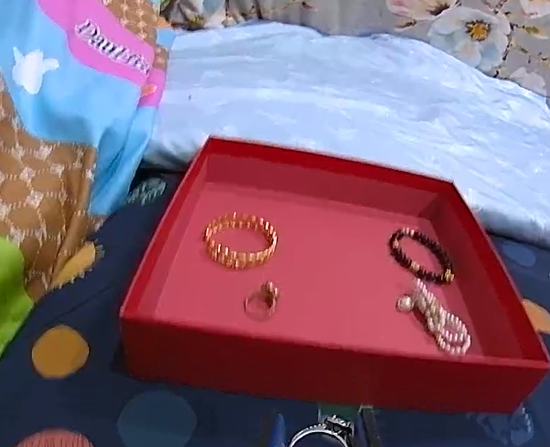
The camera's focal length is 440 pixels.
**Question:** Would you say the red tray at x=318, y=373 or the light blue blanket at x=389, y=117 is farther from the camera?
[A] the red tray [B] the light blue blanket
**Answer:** [B]

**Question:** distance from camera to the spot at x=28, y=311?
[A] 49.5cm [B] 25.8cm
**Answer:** [B]

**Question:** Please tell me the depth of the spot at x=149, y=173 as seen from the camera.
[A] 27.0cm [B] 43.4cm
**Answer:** [B]

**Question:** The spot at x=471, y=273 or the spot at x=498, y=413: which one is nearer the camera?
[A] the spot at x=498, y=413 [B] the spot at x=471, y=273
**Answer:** [A]

